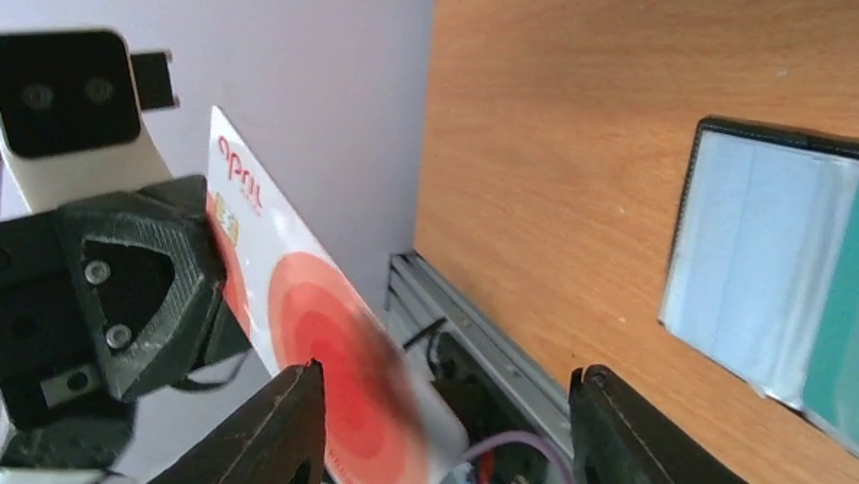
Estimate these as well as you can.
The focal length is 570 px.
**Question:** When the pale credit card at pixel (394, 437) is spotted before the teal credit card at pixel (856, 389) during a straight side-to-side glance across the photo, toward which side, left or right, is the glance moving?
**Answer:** right

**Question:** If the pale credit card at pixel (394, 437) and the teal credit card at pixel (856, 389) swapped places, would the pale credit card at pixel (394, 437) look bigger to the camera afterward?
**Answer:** no

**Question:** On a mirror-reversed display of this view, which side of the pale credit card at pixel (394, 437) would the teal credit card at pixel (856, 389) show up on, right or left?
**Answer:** left

